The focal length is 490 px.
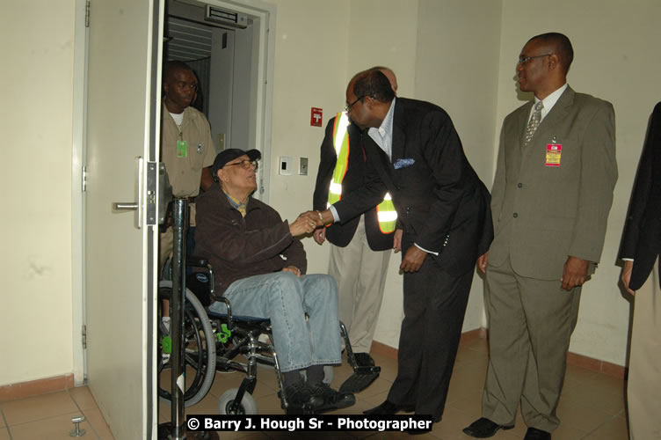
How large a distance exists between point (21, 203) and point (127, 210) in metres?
1.04

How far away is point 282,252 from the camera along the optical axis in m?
2.50

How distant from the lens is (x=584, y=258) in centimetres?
197

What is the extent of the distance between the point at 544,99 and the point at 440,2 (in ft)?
4.62

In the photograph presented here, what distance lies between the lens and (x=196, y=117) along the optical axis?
122 inches

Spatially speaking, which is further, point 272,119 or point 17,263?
point 272,119

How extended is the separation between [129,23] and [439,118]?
1281 millimetres

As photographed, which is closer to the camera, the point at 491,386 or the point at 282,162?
the point at 491,386

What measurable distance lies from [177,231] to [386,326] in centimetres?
200

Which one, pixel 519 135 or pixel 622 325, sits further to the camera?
pixel 622 325

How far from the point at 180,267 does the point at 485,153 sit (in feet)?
8.69

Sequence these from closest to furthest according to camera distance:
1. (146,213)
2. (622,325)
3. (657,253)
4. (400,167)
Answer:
(146,213), (657,253), (400,167), (622,325)

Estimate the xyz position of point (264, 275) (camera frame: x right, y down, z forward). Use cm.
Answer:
(-31, 25, 225)

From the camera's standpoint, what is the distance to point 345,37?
11.7 ft

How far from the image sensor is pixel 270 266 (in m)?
2.47

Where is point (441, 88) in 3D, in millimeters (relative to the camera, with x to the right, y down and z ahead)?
(750, -886, 3287)

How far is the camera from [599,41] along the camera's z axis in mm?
3125

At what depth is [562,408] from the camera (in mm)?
2598

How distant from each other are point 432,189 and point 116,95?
1.36 meters

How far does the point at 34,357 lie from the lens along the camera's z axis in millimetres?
2475

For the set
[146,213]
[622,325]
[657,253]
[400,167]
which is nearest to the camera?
[146,213]

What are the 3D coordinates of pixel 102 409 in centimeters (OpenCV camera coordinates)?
(-107, 89, 228)

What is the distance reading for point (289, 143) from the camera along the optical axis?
333cm
